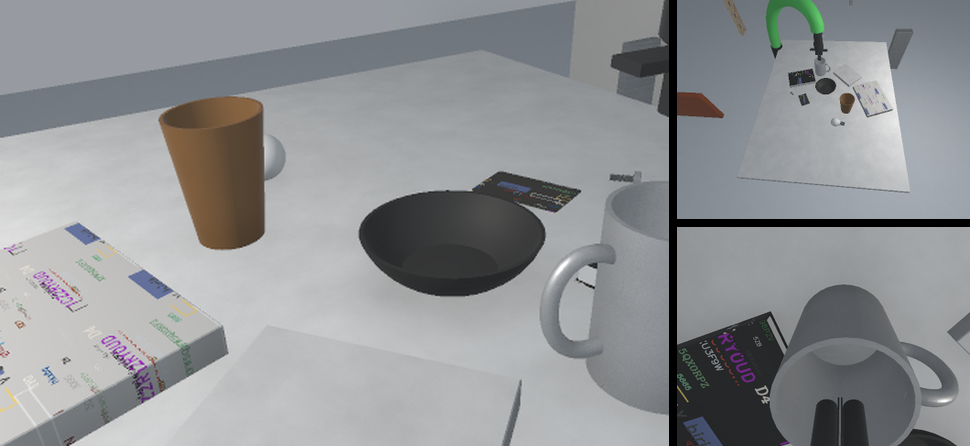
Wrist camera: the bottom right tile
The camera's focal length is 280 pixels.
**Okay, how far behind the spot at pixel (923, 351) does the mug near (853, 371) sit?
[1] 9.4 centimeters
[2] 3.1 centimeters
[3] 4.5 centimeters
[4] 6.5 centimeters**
[2]

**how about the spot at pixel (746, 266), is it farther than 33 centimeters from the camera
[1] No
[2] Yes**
[1]

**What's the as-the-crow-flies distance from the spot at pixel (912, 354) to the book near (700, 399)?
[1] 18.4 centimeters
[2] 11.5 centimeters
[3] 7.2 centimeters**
[1]

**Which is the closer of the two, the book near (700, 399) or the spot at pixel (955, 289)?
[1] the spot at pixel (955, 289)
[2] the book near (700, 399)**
[1]

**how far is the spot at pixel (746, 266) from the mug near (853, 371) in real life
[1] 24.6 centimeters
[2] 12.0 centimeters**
[2]

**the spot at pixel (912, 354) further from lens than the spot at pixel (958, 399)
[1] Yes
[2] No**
[2]

